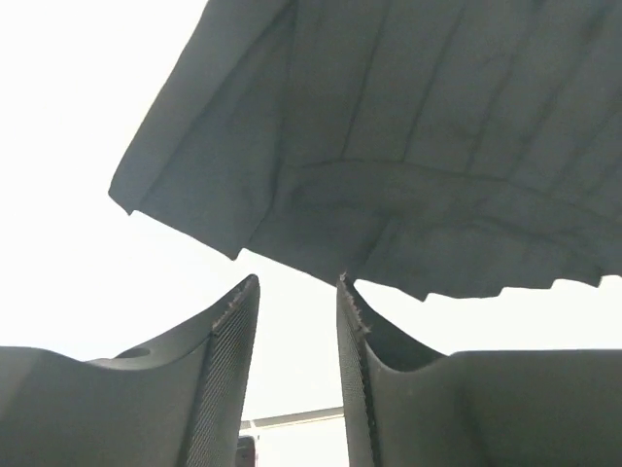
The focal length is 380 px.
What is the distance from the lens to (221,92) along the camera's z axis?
0.21 metres

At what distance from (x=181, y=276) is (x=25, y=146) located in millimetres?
117

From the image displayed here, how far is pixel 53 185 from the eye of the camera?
0.22 meters

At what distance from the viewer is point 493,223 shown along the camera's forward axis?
30.9 cm

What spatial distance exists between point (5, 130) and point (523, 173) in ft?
1.11

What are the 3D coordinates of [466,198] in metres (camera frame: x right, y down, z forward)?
(0.119, -0.029, 0.291)

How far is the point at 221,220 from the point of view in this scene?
0.829 feet

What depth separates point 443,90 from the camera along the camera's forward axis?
0.802 feet

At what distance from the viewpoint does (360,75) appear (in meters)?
0.23

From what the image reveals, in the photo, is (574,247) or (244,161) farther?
(574,247)

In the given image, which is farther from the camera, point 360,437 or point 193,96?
point 193,96

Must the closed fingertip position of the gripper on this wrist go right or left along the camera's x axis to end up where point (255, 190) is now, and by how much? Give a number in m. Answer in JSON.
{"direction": "left", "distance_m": 0.030}

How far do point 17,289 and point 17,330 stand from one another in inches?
1.35

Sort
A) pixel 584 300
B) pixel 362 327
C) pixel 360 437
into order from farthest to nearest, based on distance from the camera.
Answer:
pixel 584 300 > pixel 362 327 > pixel 360 437

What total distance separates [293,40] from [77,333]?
0.24 meters

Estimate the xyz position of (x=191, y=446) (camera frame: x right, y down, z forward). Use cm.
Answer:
(-2.2, 3.9, 7.1)

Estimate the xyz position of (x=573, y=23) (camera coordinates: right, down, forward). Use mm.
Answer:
(169, -137, 242)

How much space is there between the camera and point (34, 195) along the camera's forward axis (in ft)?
0.71

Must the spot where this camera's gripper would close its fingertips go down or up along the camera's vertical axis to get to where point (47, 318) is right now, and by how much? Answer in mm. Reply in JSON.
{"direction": "down", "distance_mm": 39}

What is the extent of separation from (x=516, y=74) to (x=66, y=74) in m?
0.27

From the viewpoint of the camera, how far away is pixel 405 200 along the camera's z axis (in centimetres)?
27.9

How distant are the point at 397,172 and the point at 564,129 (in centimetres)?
13.3

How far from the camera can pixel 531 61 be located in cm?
24.8

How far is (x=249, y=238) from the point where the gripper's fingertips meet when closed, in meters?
0.12

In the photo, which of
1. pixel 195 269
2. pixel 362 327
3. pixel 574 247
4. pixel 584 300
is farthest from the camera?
pixel 584 300

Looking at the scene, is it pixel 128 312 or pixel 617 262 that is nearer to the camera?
pixel 128 312

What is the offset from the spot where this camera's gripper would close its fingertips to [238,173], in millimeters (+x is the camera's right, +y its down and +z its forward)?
(-39, -56, 91)
